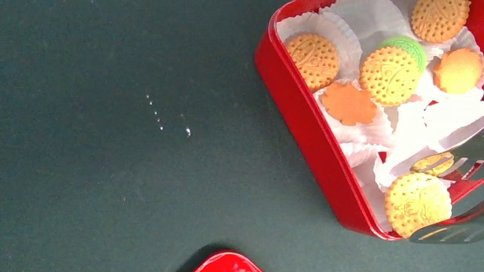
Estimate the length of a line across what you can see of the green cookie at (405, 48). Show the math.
Actual size ≈ 3.7 cm
Endpoints: (388, 38), (425, 61)
Size in pixels = √((425 − 388)² + (61 − 38)²) = 44 px
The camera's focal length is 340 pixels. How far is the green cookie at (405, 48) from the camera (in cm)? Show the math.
Distance = focal length × actual size ÷ size in pixels = 340 × 3.7 ÷ 44 = 28.6 cm
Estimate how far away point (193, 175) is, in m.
0.264
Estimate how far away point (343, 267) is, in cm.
28.4
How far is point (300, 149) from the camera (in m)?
0.282
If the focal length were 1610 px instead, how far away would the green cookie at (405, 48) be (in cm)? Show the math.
Distance = focal length × actual size ÷ size in pixels = 1610 × 3.7 ÷ 44 = 135.4 cm
